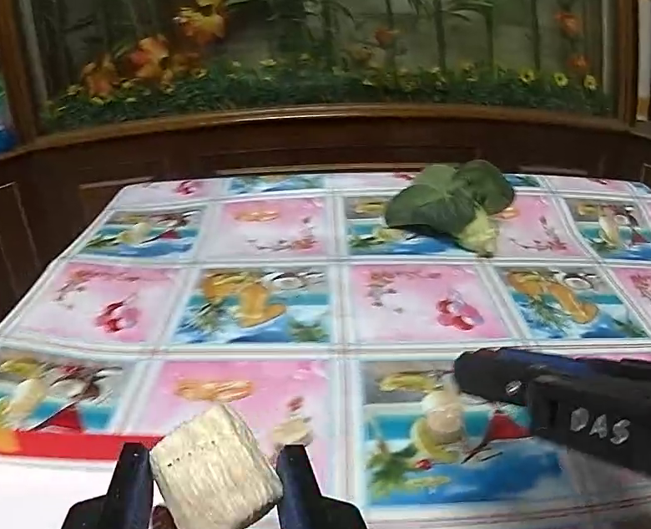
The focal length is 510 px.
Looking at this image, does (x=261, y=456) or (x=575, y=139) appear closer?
(x=261, y=456)

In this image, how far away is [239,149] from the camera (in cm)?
131.4

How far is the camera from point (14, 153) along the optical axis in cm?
123.6

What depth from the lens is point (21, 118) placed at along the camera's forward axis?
4.108 feet

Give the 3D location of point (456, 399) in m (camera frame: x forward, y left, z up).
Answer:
(0.324, -0.088, -0.086)

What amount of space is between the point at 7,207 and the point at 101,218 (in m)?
0.95

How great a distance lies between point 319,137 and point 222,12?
41.9 cm

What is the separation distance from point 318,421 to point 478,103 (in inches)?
49.20

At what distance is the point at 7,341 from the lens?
360 mm

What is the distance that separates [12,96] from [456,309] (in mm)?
1361

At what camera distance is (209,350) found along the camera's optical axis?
0.37 m

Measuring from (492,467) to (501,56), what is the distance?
1347 millimetres

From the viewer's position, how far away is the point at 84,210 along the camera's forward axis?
1.38m

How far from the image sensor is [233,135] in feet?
4.26

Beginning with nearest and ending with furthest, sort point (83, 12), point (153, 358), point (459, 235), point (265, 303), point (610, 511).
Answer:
1. point (610, 511)
2. point (153, 358)
3. point (265, 303)
4. point (459, 235)
5. point (83, 12)

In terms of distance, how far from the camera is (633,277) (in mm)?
480

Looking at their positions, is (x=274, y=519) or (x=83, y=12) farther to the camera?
(x=83, y=12)

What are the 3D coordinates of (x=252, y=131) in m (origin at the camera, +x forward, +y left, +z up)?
(1.295, 0.178, 0.344)

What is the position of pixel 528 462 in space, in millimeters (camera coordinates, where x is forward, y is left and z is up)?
(276, -127, -111)

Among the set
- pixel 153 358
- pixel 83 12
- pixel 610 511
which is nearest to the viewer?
pixel 610 511

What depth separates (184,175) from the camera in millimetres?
1344

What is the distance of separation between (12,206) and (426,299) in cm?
132.2

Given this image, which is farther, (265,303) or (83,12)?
(83,12)
